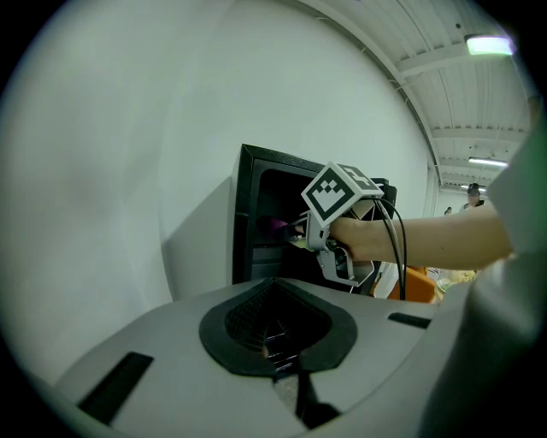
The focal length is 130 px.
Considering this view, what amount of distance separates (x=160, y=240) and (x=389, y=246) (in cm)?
66.1

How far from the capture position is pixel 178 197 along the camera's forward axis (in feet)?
1.424

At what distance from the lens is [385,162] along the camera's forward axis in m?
0.882

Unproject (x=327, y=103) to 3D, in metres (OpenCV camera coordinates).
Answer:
(0.328, -0.666, 0.580)

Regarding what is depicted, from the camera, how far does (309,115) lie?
1.834 feet

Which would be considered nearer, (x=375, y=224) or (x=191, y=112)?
(x=375, y=224)

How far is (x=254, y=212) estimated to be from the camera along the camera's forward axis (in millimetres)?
205

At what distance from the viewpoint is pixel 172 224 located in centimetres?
44.1

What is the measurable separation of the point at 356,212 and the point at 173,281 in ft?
2.287

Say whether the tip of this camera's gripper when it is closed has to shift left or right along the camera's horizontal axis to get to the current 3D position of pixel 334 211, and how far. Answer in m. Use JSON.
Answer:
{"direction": "right", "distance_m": 0.073}

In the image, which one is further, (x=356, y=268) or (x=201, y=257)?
(x=201, y=257)

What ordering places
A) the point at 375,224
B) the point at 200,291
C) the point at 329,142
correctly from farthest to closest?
the point at 329,142 > the point at 200,291 > the point at 375,224

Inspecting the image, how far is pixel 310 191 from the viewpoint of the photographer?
18.7cm

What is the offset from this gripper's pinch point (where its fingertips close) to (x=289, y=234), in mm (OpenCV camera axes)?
(25, -18, 132)

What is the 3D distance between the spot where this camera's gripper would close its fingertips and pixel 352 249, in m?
0.135

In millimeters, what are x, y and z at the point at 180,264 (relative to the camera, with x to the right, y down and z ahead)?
(-390, 208, 469)

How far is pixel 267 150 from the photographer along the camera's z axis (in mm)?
199

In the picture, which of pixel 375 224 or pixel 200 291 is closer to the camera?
pixel 375 224

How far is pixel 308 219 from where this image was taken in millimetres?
189

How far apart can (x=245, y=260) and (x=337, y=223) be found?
15.7 cm

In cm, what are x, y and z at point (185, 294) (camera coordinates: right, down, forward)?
(-41.8, 37.8, 49.8)

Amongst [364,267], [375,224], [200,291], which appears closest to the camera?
[375,224]

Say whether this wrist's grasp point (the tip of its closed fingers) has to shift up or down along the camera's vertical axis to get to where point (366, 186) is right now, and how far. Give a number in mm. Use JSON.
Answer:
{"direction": "up", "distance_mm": 94}

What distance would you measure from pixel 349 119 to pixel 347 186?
883 millimetres

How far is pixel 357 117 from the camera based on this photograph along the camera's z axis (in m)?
0.678

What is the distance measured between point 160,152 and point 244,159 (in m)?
0.425

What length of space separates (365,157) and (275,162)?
0.924 metres
